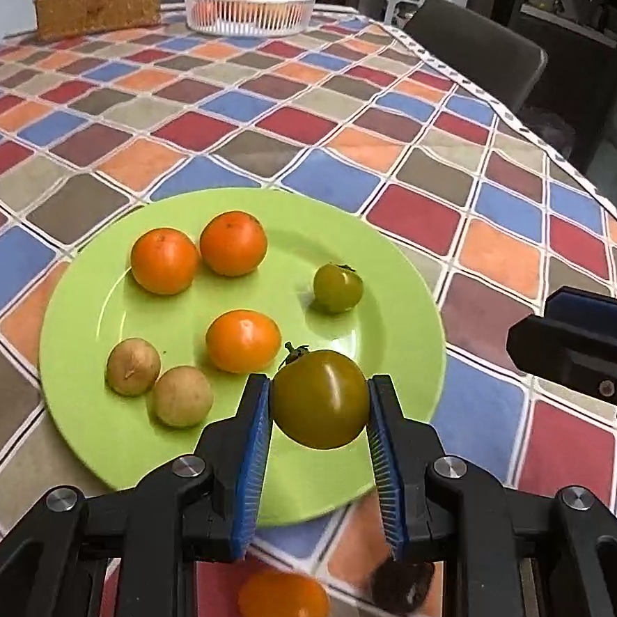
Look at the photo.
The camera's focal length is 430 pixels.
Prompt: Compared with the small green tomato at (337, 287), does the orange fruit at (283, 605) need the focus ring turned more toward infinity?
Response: no

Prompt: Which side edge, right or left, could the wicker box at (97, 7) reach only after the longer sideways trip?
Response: right

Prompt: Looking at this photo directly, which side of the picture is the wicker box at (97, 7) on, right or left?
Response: left

